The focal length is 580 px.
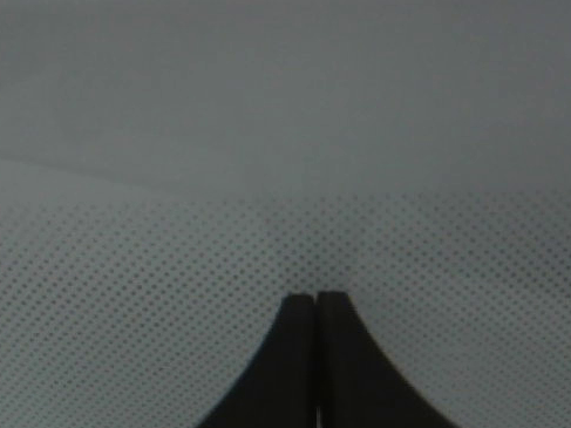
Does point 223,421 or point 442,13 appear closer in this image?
point 223,421

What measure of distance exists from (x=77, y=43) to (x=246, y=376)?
0.08 m

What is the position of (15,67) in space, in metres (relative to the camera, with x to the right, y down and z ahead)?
(-0.055, -0.030, 0.122)

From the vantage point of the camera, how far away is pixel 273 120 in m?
0.12

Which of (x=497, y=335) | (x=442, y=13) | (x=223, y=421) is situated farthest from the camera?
(x=497, y=335)

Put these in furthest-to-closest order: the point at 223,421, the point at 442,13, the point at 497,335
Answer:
the point at 497,335
the point at 442,13
the point at 223,421

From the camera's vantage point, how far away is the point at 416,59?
11.6 cm

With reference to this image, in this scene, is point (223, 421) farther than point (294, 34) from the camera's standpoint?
No

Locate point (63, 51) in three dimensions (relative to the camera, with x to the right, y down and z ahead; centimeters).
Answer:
(-4.5, -3.3, 12.0)

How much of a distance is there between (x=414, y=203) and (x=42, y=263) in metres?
0.08

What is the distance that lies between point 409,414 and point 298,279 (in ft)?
0.20

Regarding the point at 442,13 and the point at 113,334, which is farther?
the point at 113,334

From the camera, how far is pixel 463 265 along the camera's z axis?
12.9cm

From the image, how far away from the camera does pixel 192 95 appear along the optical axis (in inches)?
4.76

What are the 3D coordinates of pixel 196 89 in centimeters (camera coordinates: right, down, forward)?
(-1.8, -2.6, 12.0)

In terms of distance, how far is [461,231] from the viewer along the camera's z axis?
127 millimetres

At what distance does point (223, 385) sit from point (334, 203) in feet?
0.17

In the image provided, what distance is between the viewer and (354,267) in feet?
0.43

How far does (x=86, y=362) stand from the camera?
142mm

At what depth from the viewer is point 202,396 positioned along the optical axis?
14.4 cm

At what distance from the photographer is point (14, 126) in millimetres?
125

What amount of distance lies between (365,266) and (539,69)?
2.20 inches
